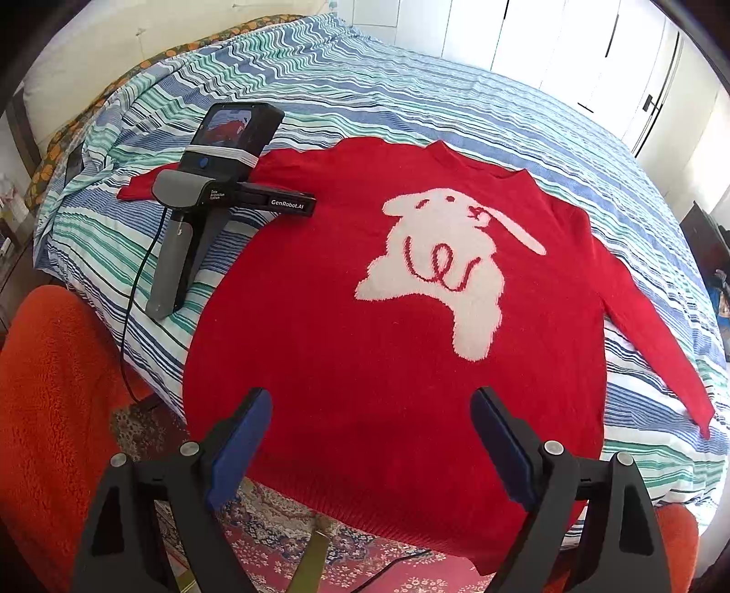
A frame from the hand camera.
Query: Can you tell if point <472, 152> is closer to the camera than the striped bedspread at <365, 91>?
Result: Yep
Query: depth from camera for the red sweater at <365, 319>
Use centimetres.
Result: Approximately 20.2 cm
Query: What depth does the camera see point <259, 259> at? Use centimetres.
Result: Approximately 22.6 cm
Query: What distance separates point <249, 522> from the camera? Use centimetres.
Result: Approximately 46.9 cm
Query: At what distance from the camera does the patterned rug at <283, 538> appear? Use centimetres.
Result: Approximately 46.1 cm
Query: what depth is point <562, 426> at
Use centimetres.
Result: Approximately 16.2 cm
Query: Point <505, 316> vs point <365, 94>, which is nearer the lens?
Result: Point <505, 316>
